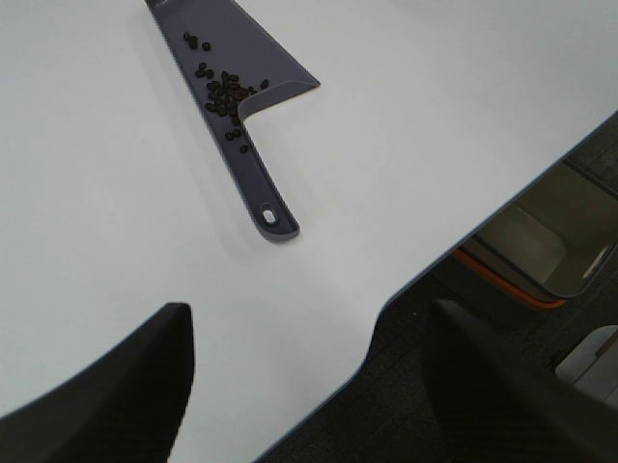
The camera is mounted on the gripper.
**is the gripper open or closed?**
open

**What's the 3D distance the dustpan near (252,58) to the spot at pixel (287,22) (mm)? Format: JSON**
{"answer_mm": 65}

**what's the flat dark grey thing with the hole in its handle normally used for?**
it's used for collecting swept-up dirt and crumbs.

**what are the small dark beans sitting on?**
the dark grey dustpan

